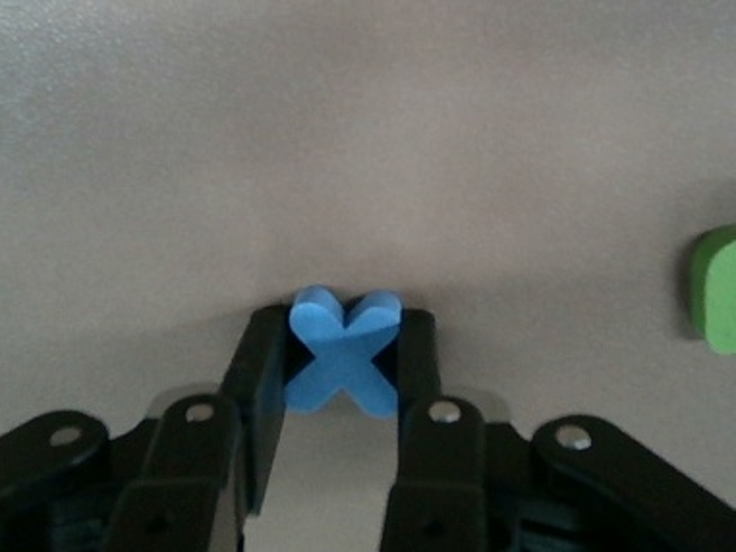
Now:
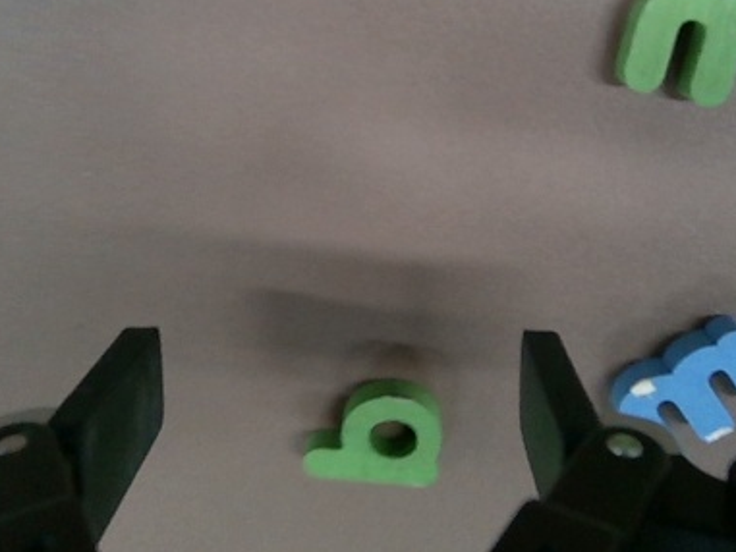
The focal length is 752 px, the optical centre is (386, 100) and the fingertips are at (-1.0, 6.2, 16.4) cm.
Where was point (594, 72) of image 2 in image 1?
[672, 328]
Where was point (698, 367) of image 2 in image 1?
out of view
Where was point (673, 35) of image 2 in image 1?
out of view
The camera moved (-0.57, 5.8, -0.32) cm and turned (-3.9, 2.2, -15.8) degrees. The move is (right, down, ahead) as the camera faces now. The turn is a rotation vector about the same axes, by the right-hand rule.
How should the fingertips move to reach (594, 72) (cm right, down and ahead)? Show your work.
Same point in image 1: (672, 328)
Lens distortion: small
Corrected for the turn = (672, 328) rotated by (3.9, -2.2, 15.8) degrees = (571, 334)
Parallax in y = 334 − 72 = 262 px
Pixels from centre = 334 − 100 = 234 px
Depth = (focal length × move down − pixels from centre × move ahead) ÷ parallax = (752 × 5.8 − 234 × (-0.32)) ÷ 262 = (4361.6 − (-74.88)) ÷ 262 = 4436.48 ÷ 262 = 16.9 cm
Right of the camera = (x − centre x) × depth ÷ focal length = (594 − 386) × 16.9 ÷ 752 = 4.7 cm
Down from the camera = (y − centre y) × depth ÷ focal length = (72 − 100) × 16.9 ÷ 752 = -0.6 cm
Offset = (right, down, depth) − fingertips = (4.7, -0.6, 16.9) − (-1.0, 6.2, 16.4) = (5.7, -6.8, 0.5) cm
If I closed now, would that point be between the fingertips? no
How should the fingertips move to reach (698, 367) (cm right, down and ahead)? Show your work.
Same point in image 1: out of view, so can't triangulate
Estimated depth ≈ 17.0 cm
Right of the camera = (x − centre x) × depth ÷ focal length = (698 − 386) × 17.0 ÷ 752 = 7.1 cm
Down from the camera = (y − centre y) × depth ÷ focal length = (367 − 100) × 17.0 ÷ 752 = 6.0 cm
Offset = (right, down, depth) − fingertips = (7.1, 6.0, 17.0) − (-1.0, 6.2, 16.4) = (8.1, -0.2, 0.6) cm
If I closed now, would that point be between the fingertips? no
